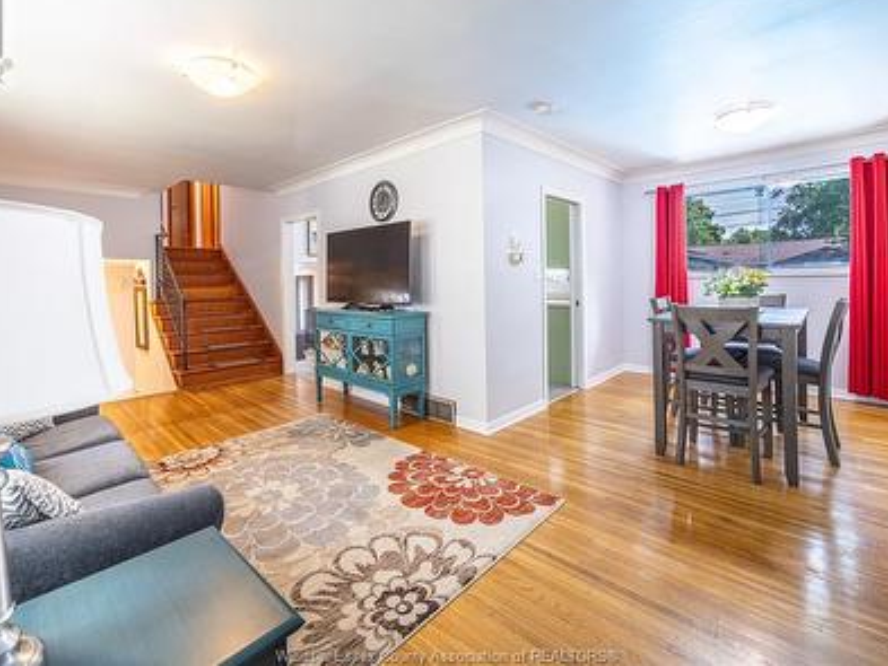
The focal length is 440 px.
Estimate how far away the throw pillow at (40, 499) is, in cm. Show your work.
Endpoints: (2, 505), (80, 506)
Real span: about 20.0 cm
Apparent span = sqrt((80 - 2)^2 + (506 - 505)^2) = 78 px
Depth = focal length * real span / apparent span = 440 * 20.0 / 78 = 112.8 cm
